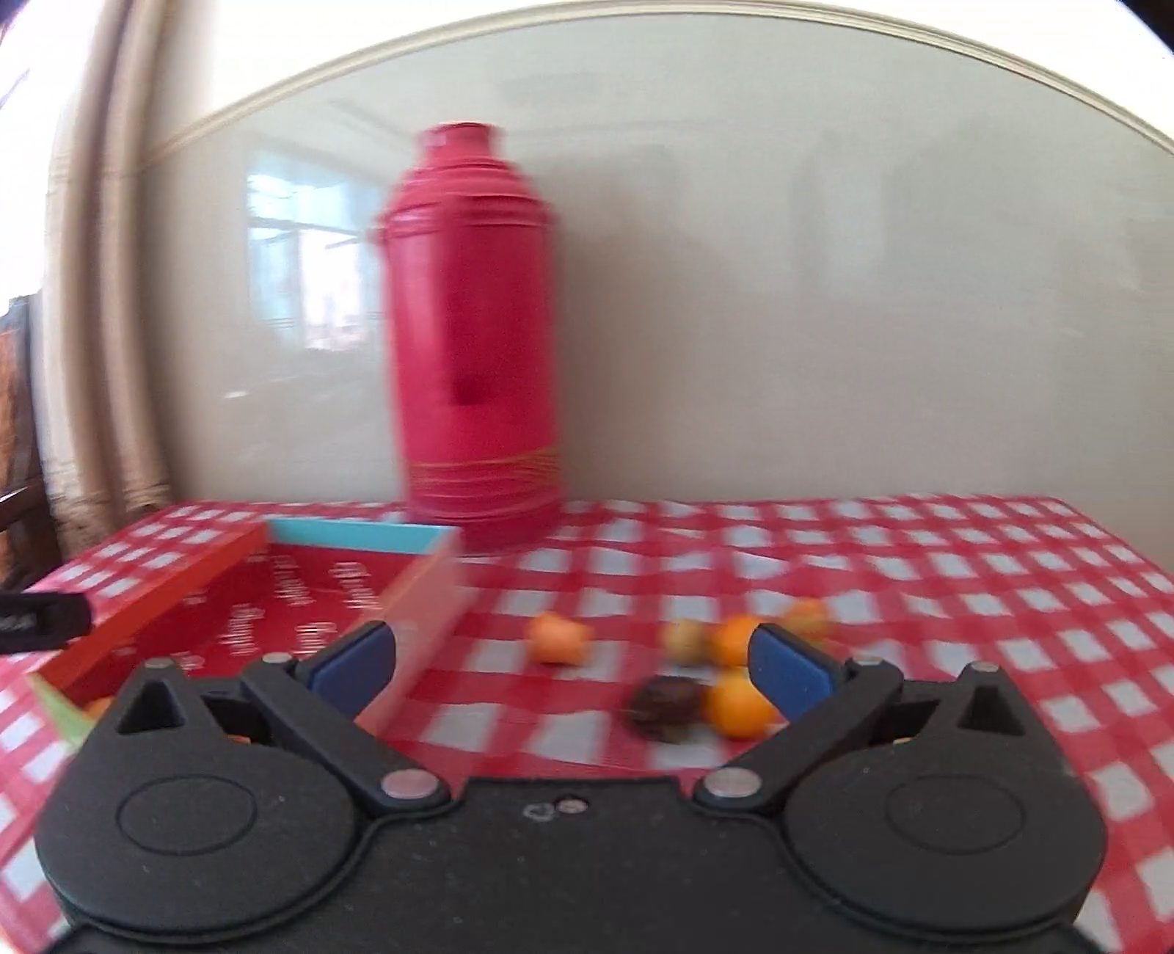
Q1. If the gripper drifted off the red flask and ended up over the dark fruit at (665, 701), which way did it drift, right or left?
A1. right

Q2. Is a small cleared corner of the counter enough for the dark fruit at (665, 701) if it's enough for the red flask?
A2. yes

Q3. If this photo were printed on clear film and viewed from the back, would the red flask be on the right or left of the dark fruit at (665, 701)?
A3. right

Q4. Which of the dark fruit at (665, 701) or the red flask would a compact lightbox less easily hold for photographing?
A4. the red flask

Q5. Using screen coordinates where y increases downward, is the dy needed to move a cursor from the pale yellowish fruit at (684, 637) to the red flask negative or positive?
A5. negative

